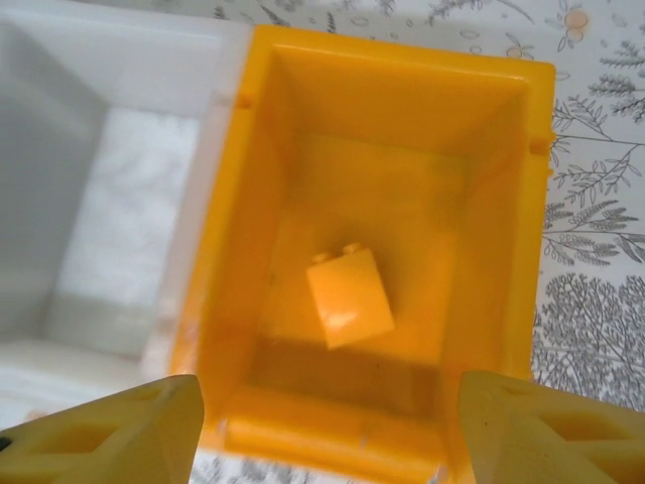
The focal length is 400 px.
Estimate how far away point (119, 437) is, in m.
0.063
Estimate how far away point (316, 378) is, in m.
0.206
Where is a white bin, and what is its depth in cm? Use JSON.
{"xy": [117, 96], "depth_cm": 22.4}
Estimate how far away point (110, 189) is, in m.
0.232
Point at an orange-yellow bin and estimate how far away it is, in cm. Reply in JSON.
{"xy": [408, 151], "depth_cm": 22.3}
